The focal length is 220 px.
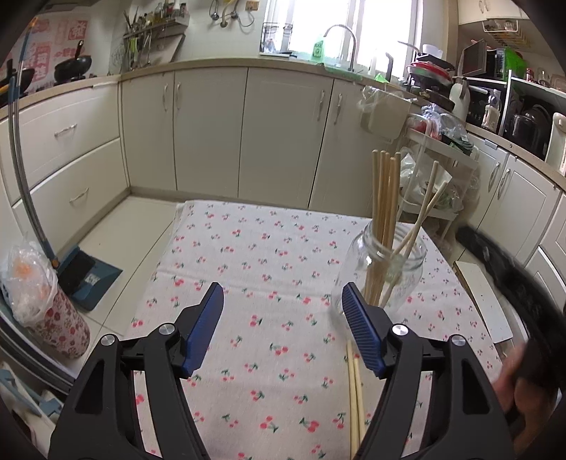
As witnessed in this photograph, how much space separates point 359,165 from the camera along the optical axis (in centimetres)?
94.7

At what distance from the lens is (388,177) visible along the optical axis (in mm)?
183

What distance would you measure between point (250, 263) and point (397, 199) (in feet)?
0.67

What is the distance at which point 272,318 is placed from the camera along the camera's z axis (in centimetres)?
23.2

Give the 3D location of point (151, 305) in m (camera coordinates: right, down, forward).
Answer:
(-0.150, 0.088, 0.209)

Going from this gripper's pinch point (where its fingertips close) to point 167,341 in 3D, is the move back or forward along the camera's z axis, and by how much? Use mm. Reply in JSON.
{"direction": "back", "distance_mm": 67}

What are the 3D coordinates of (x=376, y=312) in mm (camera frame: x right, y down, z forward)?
(44, 38, 89)

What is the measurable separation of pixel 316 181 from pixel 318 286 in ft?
2.74

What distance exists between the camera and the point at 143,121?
88.8 centimetres

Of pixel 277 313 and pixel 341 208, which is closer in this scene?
pixel 277 313

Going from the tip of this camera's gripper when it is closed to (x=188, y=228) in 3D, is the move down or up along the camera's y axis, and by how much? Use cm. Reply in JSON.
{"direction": "up", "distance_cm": 3.7}

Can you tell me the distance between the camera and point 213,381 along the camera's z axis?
16.0 cm

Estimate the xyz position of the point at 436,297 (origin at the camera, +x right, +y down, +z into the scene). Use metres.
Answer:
(0.251, 0.109, 0.276)

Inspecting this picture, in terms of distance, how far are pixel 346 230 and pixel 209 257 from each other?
24.7cm

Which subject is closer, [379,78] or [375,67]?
[379,78]

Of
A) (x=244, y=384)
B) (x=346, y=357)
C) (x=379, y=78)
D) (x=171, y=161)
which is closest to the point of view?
(x=244, y=384)

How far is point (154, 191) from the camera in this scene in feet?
3.77

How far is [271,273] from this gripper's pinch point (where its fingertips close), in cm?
16.1

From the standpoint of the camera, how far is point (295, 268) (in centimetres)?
30.3

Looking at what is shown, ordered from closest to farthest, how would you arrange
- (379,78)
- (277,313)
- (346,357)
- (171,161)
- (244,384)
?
(244,384), (346,357), (277,313), (379,78), (171,161)

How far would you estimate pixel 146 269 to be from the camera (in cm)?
76.1

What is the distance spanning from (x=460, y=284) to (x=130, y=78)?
60.07 inches

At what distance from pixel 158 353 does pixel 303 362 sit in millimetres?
176

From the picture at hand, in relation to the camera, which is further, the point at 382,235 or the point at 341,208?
the point at 341,208

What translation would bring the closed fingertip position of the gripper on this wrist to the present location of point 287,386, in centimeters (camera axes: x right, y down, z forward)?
(0.6, 11.4, 3.7)

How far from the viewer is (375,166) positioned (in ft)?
0.61

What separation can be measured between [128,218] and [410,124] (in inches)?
57.16
